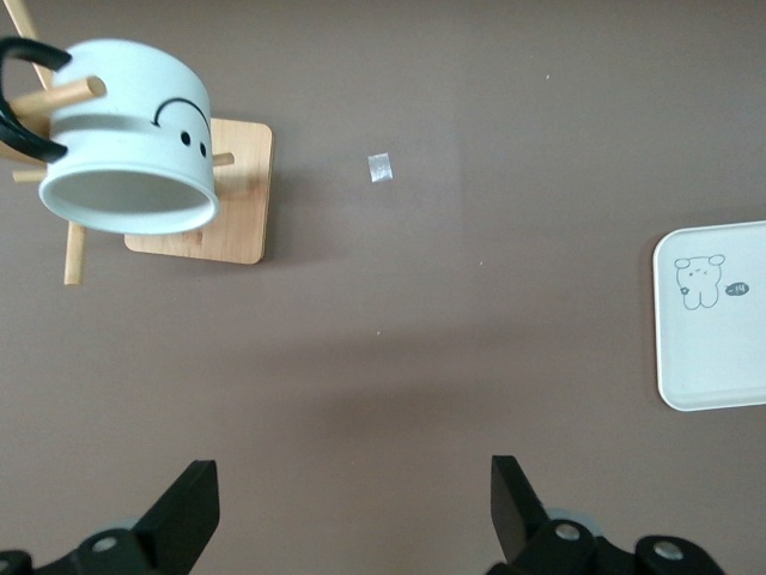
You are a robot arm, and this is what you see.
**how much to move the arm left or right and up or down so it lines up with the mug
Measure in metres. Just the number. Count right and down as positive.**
(-0.127, -0.129)

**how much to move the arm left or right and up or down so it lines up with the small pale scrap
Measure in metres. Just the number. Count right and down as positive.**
(0.000, -0.179)

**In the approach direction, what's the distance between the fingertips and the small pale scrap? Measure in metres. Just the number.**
0.388

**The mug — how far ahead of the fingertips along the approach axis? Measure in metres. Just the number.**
0.092

